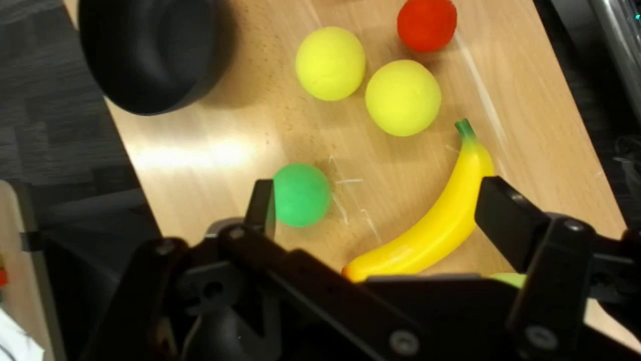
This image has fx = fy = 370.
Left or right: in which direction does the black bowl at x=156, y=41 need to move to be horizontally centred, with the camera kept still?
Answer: Right
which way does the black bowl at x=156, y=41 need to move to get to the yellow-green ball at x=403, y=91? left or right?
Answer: Right
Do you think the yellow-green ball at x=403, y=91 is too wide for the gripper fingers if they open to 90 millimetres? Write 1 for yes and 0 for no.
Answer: 0
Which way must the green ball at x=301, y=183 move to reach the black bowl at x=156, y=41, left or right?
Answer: Left
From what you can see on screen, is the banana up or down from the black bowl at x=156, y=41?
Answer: Down
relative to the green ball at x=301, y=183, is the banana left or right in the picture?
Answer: Right
